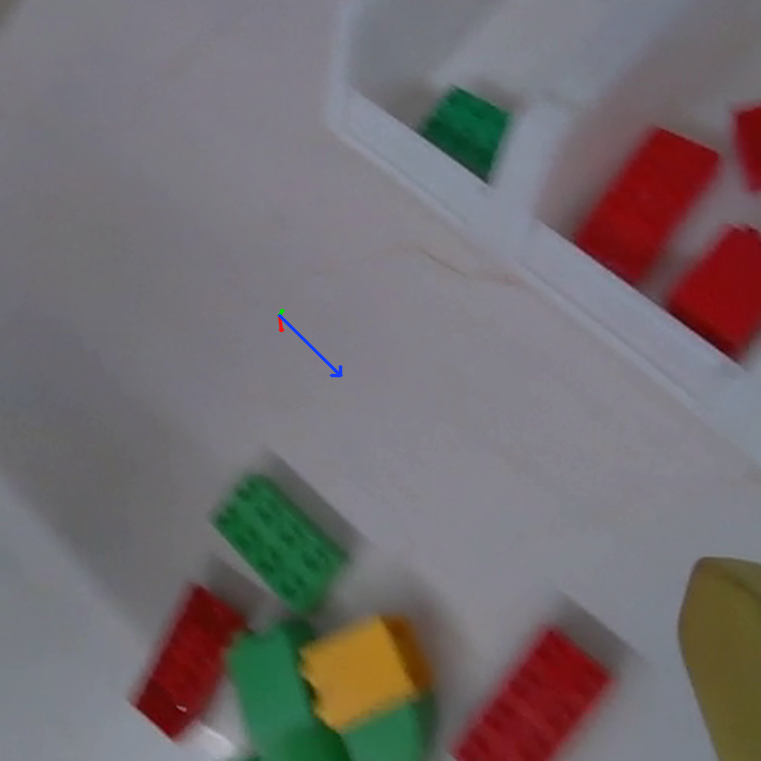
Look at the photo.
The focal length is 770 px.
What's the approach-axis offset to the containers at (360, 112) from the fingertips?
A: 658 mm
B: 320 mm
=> B
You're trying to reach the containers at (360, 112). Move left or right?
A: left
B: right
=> B
